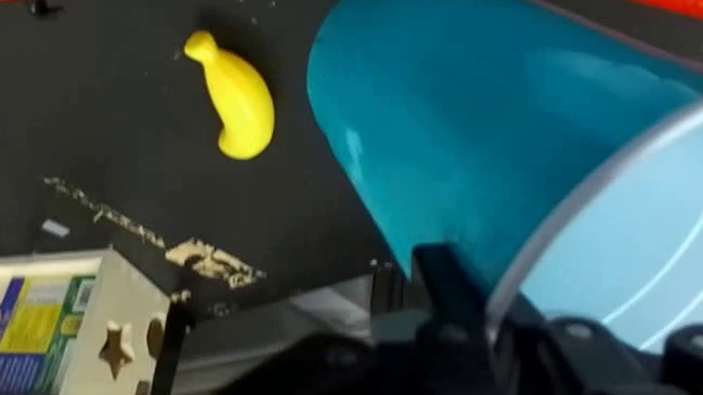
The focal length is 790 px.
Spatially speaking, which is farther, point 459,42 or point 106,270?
point 106,270

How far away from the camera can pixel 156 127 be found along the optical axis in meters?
0.500

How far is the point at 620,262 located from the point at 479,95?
2.85 inches

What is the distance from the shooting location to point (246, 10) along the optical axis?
1.331ft

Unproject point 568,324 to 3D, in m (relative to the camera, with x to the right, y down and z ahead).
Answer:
(0.035, 0.021, 0.131)

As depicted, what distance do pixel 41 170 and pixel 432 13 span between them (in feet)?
1.417

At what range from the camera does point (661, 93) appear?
14.3 centimetres

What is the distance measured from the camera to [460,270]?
0.507 feet

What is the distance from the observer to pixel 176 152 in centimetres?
52.4

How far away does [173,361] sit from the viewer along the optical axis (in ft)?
2.563

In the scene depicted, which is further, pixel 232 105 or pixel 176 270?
pixel 176 270

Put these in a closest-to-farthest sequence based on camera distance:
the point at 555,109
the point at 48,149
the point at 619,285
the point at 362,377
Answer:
the point at 362,377 < the point at 555,109 < the point at 619,285 < the point at 48,149

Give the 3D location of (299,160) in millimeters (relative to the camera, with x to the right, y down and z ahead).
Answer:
(-34, -24, 519)

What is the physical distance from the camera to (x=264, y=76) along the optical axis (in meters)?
0.448

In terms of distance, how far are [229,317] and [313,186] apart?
27.1cm

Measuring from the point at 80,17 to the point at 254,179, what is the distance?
0.557ft

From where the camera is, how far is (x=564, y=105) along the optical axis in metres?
0.151

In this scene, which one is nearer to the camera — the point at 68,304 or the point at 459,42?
the point at 459,42

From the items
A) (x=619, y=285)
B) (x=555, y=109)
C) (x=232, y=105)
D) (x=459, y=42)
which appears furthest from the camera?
(x=232, y=105)

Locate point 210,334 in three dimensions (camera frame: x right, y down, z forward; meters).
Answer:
(-0.145, 0.141, 0.808)

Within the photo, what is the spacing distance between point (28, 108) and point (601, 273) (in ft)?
1.305

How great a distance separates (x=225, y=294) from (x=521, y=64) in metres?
0.591

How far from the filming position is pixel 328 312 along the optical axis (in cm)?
73.7
